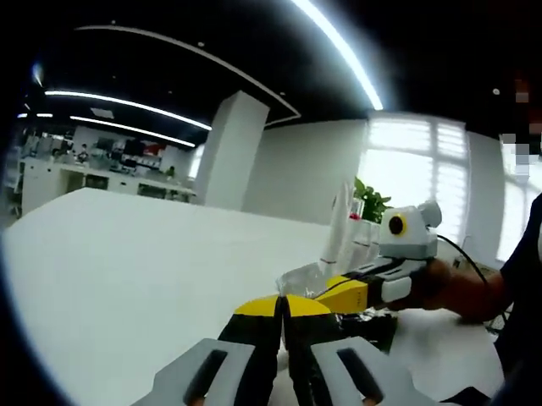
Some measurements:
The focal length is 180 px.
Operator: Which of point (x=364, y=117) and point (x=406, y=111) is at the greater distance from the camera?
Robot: That's point (x=364, y=117).
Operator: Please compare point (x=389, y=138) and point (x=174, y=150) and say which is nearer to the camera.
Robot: Point (x=389, y=138) is nearer.
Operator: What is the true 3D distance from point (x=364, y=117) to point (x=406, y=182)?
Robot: ~1.32 m
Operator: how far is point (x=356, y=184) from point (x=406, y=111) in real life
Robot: ~2.31 m
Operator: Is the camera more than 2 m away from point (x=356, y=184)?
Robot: no
